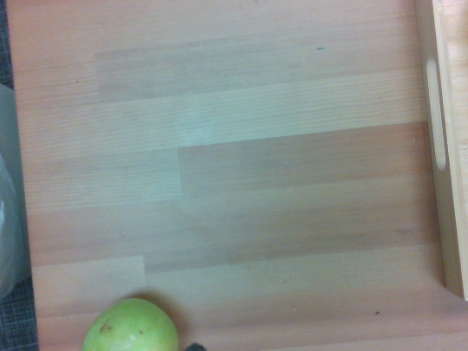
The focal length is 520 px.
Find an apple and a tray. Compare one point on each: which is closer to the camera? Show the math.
Apple: pixel (130, 342), depth ~ 38.1 cm
Tray: pixel (437, 128), depth ~ 42.0 cm
Comparison: 38.1 < 42.0
Answer: apple
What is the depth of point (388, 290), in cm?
43.0
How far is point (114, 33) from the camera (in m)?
0.444
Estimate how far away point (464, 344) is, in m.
0.426
